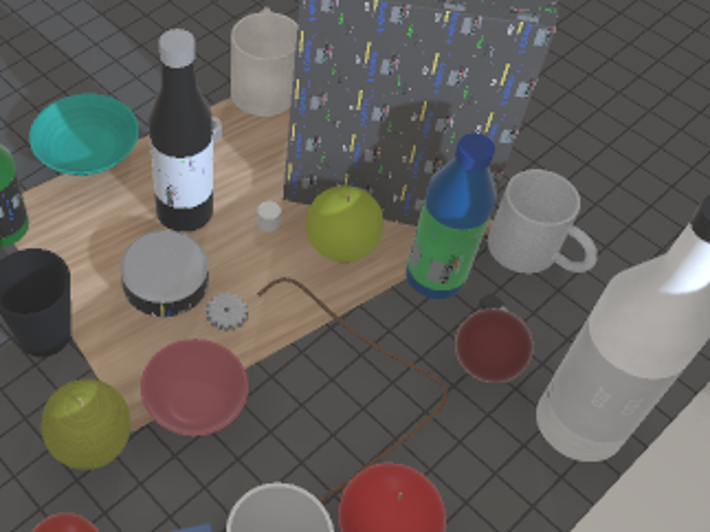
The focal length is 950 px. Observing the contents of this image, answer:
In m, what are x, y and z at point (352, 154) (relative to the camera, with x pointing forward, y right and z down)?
(0.926, -0.004, -0.107)

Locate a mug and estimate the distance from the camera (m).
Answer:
[530,238], 0.935 m

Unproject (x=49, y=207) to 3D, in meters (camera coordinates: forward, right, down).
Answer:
(0.958, -0.319, -0.061)

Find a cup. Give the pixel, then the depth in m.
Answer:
(29, 293), 0.856 m

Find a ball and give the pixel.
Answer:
(493, 346)

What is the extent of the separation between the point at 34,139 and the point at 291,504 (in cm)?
50.0

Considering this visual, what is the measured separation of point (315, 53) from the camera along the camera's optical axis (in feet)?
2.72

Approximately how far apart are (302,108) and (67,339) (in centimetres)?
30.9

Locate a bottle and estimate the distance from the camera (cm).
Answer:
(181, 139), 84.7 cm

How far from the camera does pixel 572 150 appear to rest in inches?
42.71

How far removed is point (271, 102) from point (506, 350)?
0.39 metres

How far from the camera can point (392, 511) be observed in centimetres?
74.0

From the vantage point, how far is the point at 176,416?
32.95 inches

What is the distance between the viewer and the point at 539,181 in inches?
38.01

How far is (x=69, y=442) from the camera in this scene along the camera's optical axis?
753 mm

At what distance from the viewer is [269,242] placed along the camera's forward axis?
96.4cm

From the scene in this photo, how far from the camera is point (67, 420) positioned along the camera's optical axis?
754 millimetres

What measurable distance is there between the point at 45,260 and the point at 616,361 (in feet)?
1.58
